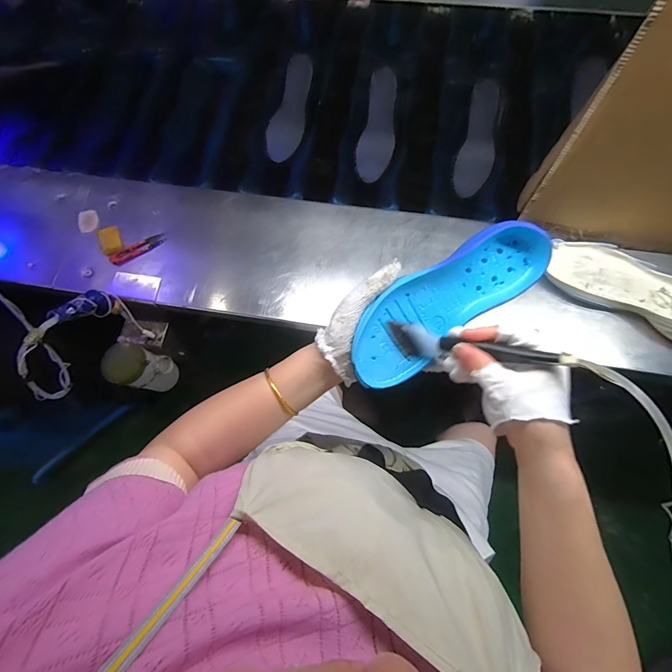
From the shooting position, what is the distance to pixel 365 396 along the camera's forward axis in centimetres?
105.0

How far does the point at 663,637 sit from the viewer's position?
103.0cm

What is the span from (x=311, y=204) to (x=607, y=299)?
522 millimetres

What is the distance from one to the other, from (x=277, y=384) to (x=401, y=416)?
726 millimetres

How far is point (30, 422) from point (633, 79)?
1.45 meters

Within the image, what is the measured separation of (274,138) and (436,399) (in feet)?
2.51

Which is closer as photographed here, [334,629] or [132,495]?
[334,629]

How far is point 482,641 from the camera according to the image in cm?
22.4

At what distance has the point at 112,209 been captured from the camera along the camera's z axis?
0.70m

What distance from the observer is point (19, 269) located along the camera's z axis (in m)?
0.69

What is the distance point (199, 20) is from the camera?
2.832 ft

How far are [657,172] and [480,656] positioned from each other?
1.939 feet

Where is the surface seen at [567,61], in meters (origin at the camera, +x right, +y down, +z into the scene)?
(0.490, -0.582, 0.774)

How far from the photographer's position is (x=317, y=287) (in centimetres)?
63.1

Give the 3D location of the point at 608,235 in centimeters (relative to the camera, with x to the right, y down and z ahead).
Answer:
(45.2, -16.7, 60.6)

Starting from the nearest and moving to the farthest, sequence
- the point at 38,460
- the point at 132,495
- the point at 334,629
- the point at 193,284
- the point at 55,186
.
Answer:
the point at 334,629 < the point at 132,495 < the point at 193,284 < the point at 55,186 < the point at 38,460

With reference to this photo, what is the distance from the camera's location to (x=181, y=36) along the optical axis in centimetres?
87.9

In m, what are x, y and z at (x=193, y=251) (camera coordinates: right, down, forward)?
(-0.263, -0.155, 0.671)

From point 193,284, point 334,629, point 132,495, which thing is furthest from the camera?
point 193,284

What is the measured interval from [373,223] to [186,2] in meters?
0.76

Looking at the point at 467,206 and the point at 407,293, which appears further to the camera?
the point at 467,206

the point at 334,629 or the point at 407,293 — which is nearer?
the point at 334,629

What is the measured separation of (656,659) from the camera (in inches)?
40.60
